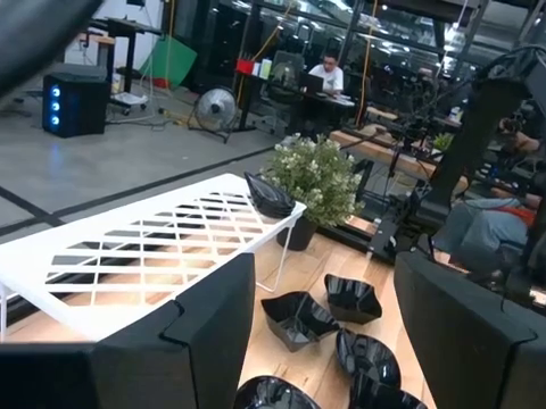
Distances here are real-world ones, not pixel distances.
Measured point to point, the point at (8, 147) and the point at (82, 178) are 686 mm apart.
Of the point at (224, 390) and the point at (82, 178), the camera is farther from the point at (82, 178).
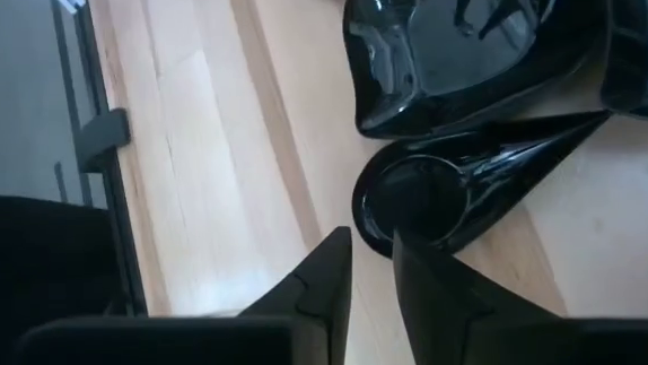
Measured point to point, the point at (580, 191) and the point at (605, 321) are 112 mm apart.
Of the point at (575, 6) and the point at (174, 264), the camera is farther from the point at (174, 264).
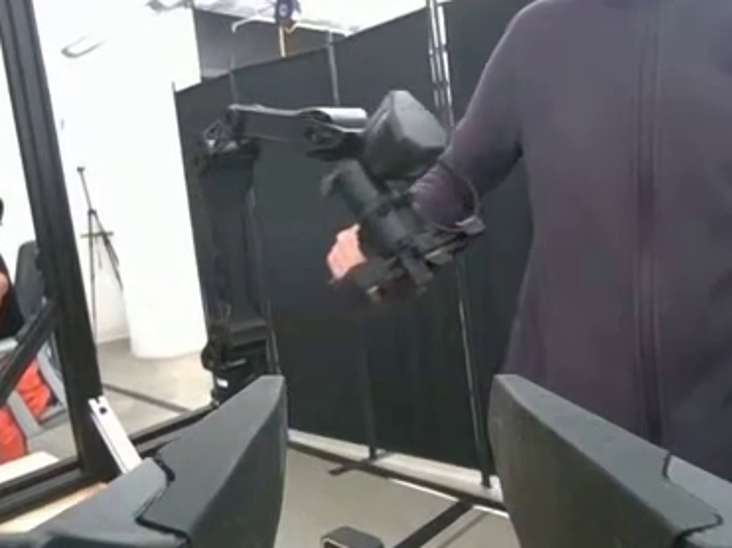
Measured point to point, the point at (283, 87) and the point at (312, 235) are 586 mm apart.
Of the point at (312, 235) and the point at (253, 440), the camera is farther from the point at (312, 235).
